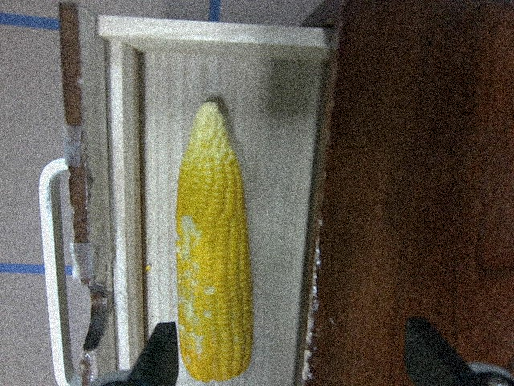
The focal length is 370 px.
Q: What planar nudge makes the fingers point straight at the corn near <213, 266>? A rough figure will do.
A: 4 centimeters left, 0 centimeters up
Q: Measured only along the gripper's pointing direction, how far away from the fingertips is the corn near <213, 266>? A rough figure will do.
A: Approx. 7 centimeters
